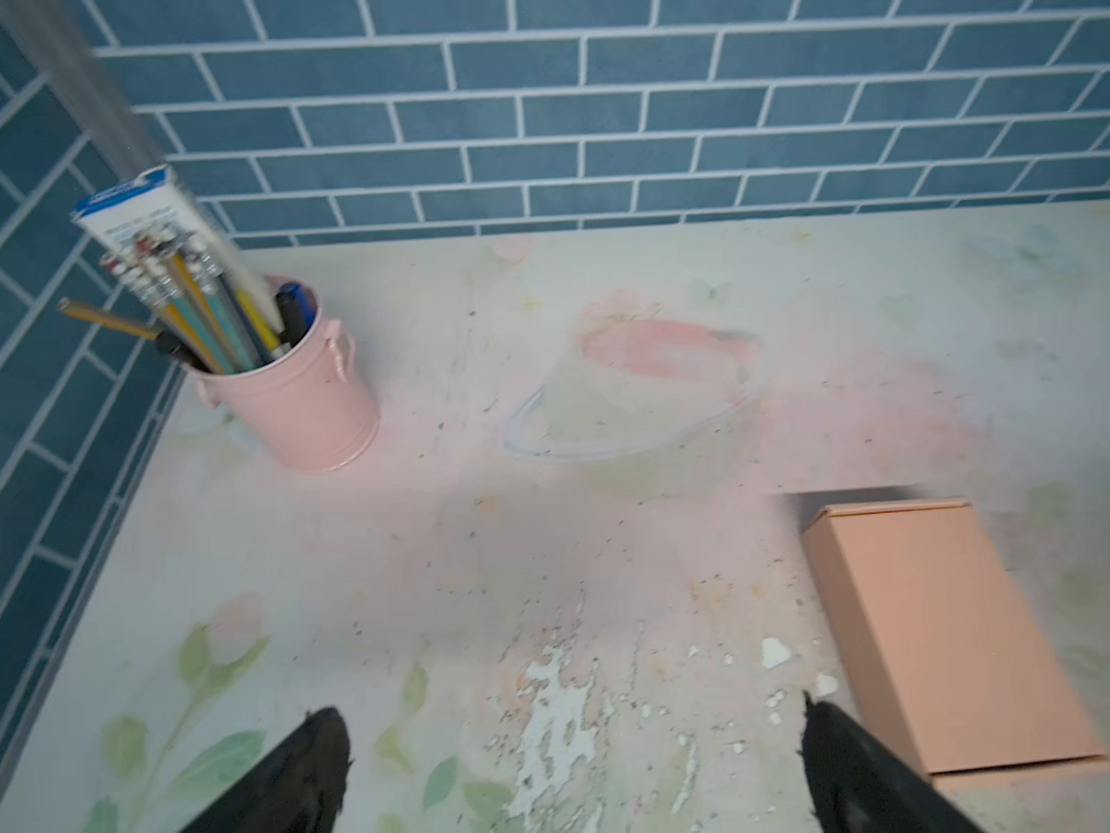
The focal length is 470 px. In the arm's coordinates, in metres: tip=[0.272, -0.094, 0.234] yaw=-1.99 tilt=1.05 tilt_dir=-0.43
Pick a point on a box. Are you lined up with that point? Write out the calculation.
Box: at (966, 695)
Where the gripper would land if lowered vertically: (564, 755)
Gap right in the image ≈ 0.231 m
Gap up in the image ≈ 0.025 m
Image right, in the arm's axes = (cos(yaw), sin(yaw)) = (cos(-1.99), sin(-1.99)) = (-0.407, -0.913)
Image up, in the arm's axes = (-sin(yaw), cos(yaw)) = (0.913, -0.407)
Move = gap right * image right + gap up * image up = 0.231 * (-0.407, -0.913) + 0.025 * (0.913, -0.407) = (-0.071, -0.221) m
New position = tip + move = (0.272, -0.094) + (-0.071, -0.221) = (0.201, -0.315) m
Distance to move = sqrt((-0.071)^2 + (-0.221)^2) = 0.232 m
Lined up (within 0.02 m)? 0.232 >= 0.02, so no
